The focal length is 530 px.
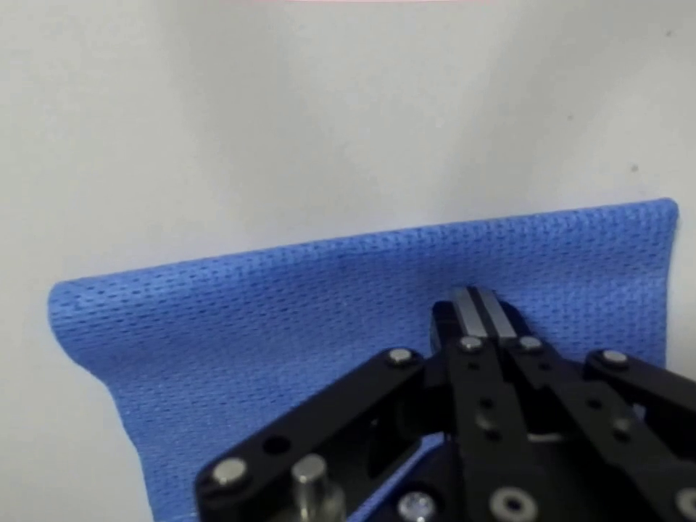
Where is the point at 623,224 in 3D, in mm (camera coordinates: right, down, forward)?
(87, -12, 162)

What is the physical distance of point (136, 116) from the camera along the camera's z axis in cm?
15.5

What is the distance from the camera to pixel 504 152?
0.160 metres

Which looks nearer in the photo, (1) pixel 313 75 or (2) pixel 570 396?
(2) pixel 570 396

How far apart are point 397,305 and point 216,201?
67mm

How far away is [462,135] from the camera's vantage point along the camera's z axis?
0.158m

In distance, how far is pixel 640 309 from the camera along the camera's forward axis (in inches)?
6.85

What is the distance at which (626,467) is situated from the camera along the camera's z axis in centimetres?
8.3

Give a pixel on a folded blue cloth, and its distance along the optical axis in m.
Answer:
(264, 320), 0.177 m

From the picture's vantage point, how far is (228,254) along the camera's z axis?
0.175 metres

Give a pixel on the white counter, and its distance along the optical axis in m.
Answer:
(134, 109), 0.155 m

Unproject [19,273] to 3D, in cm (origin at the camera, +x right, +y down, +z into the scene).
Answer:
(-10.5, 0.4, 17.8)

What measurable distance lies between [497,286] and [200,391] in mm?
110

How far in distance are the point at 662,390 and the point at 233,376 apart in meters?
0.135

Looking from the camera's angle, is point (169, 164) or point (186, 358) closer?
point (169, 164)

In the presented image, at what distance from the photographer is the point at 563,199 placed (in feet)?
0.546

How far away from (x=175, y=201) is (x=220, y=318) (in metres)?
0.040

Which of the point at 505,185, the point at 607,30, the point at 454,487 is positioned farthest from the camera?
the point at 505,185

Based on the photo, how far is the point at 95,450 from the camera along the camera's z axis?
21.3cm
